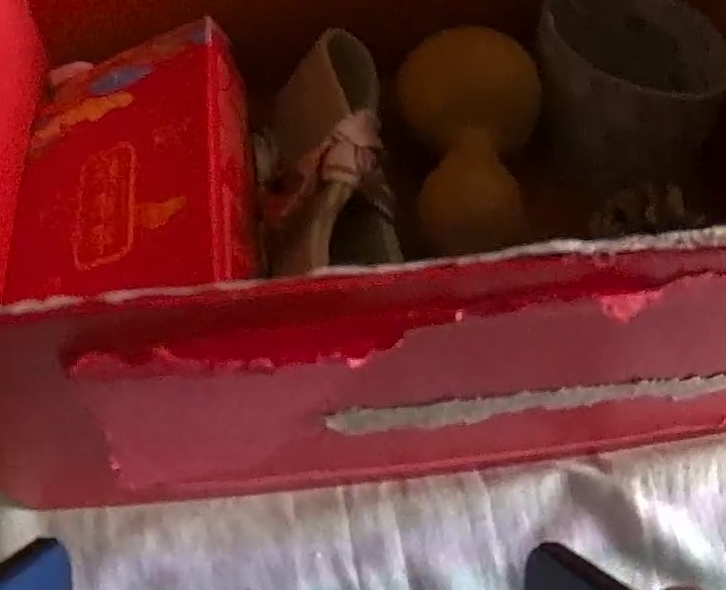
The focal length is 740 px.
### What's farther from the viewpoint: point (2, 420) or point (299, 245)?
I'd go with point (299, 245).

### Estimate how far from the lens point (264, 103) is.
It's 31.4 centimeters away.

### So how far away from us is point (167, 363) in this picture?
I'd estimate 13.5 centimeters.

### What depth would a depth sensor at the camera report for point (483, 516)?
That's 23.1 centimeters.

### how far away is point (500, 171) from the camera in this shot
25.9 centimeters or so.

